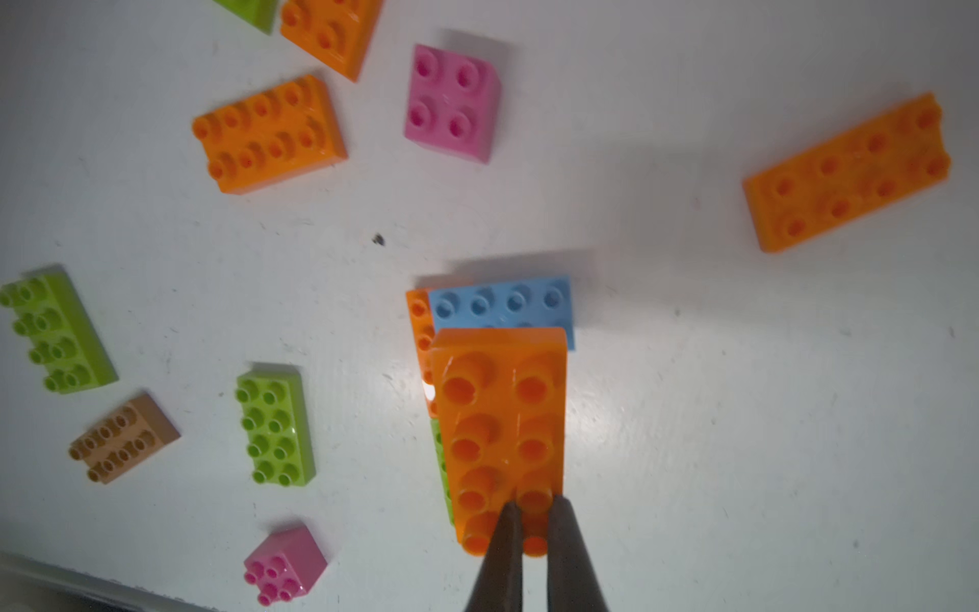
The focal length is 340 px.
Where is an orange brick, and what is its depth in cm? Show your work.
Position in the image: (889, 158)
Edges: (833, 139), (866, 213)
Apparent size = √((866 - 833)² + (213 - 139)²) = 81 px
Actual size ≈ 2.2 cm
Distance from the camera = focal length × actual size / apparent size = 340 × 2.2 / 81 = 9.2 cm
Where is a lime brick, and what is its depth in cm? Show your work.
Position in the image: (270, 391)
Edges: (265, 371), (283, 485)
Apparent size = √((283 - 265)² + (485 - 371)²) = 115 px
Actual size ≈ 5.2 cm
Distance from the camera = focal length × actual size / apparent size = 340 × 5.2 / 115 = 15.4 cm
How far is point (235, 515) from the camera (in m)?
0.18
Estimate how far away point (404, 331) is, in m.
0.14
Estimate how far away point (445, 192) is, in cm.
11.7
